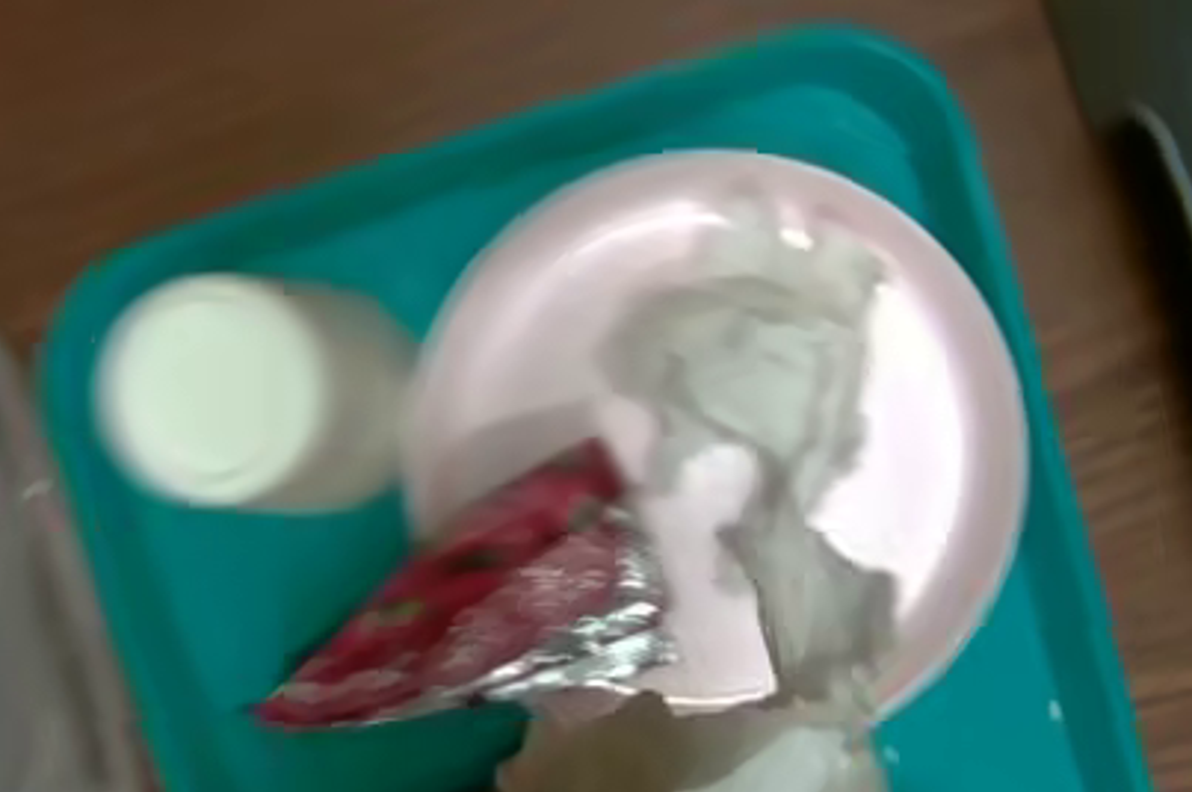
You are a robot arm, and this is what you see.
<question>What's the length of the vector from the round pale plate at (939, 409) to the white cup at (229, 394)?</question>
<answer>206 mm</answer>
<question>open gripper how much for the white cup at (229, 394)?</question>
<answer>55 mm</answer>
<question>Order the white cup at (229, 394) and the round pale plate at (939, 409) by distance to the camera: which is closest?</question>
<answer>The white cup</answer>
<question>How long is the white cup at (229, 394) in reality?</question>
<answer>81 mm</answer>
